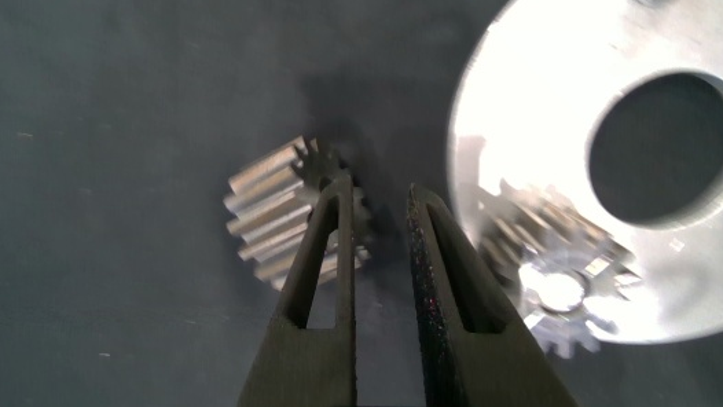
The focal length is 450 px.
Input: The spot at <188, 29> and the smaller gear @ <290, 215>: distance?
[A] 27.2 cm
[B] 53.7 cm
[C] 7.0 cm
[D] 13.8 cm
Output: C
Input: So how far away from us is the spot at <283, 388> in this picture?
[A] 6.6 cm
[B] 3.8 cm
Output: A
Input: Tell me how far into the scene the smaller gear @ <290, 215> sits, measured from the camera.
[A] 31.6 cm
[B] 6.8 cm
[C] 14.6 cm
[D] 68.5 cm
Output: C
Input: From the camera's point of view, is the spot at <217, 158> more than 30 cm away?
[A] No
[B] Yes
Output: A
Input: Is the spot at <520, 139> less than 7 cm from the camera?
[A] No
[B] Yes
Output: A
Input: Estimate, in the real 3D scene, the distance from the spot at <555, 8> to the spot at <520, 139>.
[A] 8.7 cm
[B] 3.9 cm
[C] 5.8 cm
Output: B
